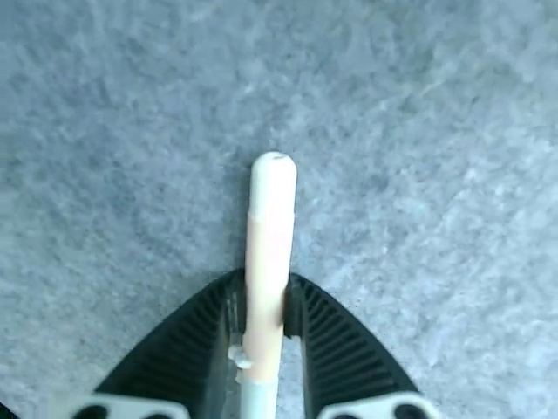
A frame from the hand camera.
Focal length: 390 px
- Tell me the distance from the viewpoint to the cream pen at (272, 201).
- 0.103 m
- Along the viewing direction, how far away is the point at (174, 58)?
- 0.091 m
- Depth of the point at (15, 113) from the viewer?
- 0.099 m
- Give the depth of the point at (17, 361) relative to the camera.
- 0.141 m
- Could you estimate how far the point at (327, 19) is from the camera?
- 0.086 m
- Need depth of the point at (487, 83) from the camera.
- 0.091 m
